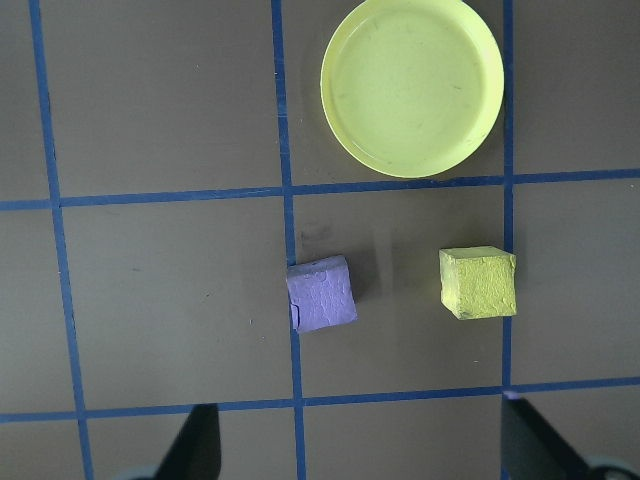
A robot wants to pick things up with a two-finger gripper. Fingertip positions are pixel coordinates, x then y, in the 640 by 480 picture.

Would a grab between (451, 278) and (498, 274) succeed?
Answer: No

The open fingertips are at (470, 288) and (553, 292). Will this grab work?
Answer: No

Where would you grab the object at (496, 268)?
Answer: [[470, 321], [478, 237]]

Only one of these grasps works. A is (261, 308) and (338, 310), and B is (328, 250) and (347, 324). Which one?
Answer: B

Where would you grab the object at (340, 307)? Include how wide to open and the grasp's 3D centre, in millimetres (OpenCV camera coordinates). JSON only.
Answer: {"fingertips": [[281, 299], [360, 282]], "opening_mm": 82, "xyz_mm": [-3, 53, 475]}

